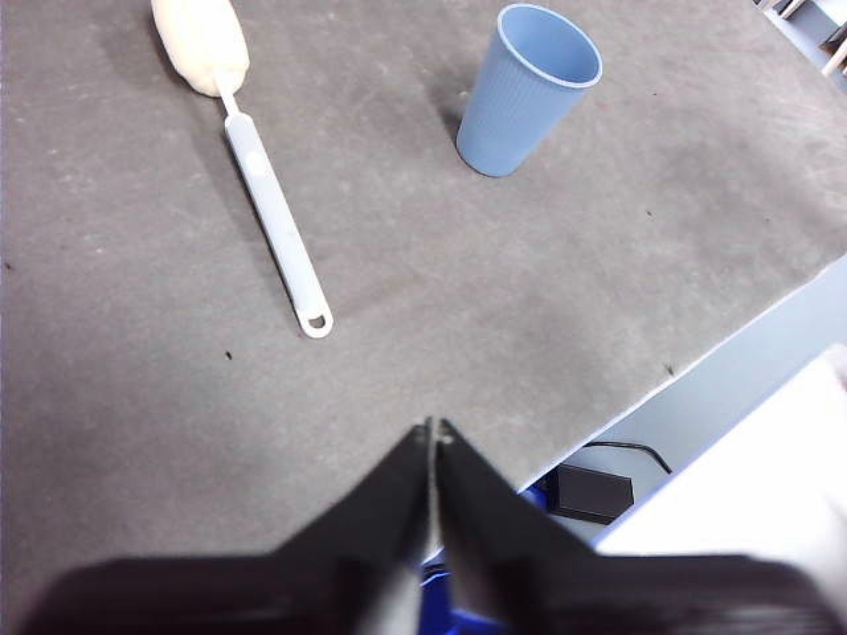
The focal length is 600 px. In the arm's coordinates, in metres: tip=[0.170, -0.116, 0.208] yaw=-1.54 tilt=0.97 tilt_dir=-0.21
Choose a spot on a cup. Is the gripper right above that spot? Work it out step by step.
Cup: pixel (512, 102)
Where the gripper would land: (299, 586)
Gap right in the image ≈ 0.100 m
Gap up in the image ≈ 0.301 m
Image right, in the arm's axes = (cos(yaw), sin(yaw)) = (cos(-1.54), sin(-1.54)) = (0.031, -1.000)
Image up, in the arm's axes = (-sin(yaw), cos(yaw)) = (1.000, 0.031)
Move = gap right * image right + gap up * image up = 0.100 * (0.031, -1.000) + 0.301 * (1.000, 0.031) = (0.304, -0.091) m
Target = tip + move = (0.170, -0.116) + (0.304, -0.091) = (0.474, -0.207) m
Length of the move = sqrt(0.304^2 + (-0.091)^2) = 0.317 m
Lined up (within 0.02 m)? 0.317 >= 0.02, so no
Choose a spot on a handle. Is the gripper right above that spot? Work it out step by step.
Handle: pixel (269, 199)
Where the gripper would land: (299, 586)
Gap right in the image ≈ -0.047 m
Gap up in the image ≈ 0.221 m
Image right, in the arm's axes = (cos(yaw), sin(yaw)) = (cos(-1.54), sin(-1.54)) = (0.031, -1.000)
Image up, in the arm's axes = (-sin(yaw), cos(yaw)) = (1.000, 0.031)
Move = gap right * image right + gap up * image up = -0.047 * (0.031, -1.000) + 0.221 * (1.000, 0.031) = (0.220, 0.054) m
Target = tip + move = (0.170, -0.116) + (0.220, 0.054) = (0.390, -0.062) m
Length of the move = sqrt(0.220^2 + 0.054^2) = 0.227 m
Lined up (within 0.02 m)? 0.227 >= 0.02, so no
